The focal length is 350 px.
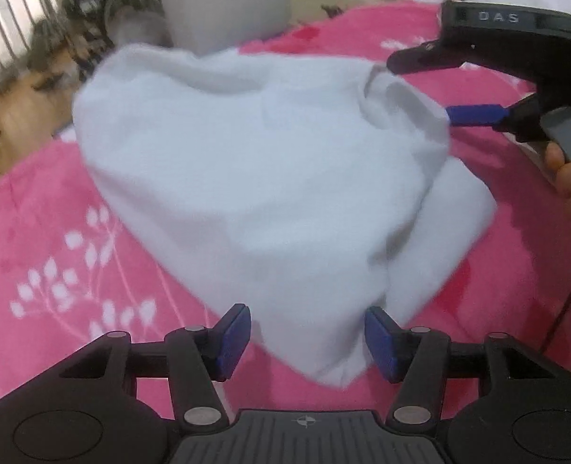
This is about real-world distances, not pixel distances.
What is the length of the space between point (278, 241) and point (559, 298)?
0.183m

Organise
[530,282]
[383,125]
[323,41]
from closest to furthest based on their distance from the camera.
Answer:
1. [530,282]
2. [383,125]
3. [323,41]

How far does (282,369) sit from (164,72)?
24.3 cm

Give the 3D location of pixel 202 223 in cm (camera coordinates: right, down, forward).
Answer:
(-4.7, -0.5, 19.9)

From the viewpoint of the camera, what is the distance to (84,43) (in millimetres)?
1369

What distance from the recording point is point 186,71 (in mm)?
263

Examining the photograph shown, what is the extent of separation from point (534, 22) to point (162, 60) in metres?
0.268

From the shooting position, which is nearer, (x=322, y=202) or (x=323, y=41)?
(x=322, y=202)

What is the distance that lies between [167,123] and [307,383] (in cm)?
20.2

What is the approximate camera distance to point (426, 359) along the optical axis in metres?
0.080

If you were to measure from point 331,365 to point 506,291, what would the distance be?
11.8cm

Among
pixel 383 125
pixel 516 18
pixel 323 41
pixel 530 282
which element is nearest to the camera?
pixel 516 18

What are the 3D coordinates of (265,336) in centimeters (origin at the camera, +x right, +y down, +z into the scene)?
(-1.1, 5.4, 17.8)

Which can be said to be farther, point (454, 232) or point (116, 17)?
point (116, 17)

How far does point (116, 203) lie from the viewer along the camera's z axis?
0.766 feet

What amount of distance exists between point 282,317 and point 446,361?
10.6cm

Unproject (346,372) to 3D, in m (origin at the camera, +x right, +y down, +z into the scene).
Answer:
(0.030, 0.071, 0.168)

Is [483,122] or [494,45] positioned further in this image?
[483,122]

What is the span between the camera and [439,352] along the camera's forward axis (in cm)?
8.2

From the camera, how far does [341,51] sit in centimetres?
36.7

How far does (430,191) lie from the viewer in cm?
22.5

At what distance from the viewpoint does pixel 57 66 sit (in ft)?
4.818

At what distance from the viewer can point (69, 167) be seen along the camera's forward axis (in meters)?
0.292
